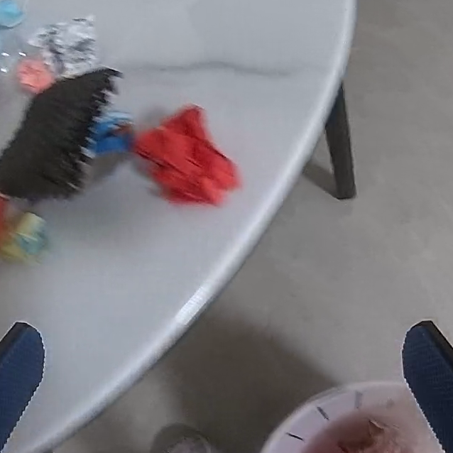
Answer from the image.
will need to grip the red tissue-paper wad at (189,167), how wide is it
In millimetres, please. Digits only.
44

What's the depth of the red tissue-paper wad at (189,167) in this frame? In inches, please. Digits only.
10.3

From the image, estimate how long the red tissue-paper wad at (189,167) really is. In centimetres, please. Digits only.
6.3

